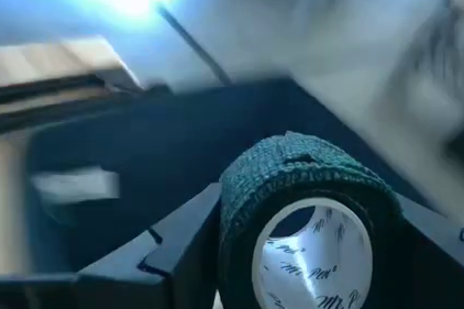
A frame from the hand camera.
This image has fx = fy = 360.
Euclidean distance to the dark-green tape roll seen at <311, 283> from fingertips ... 2.5 cm
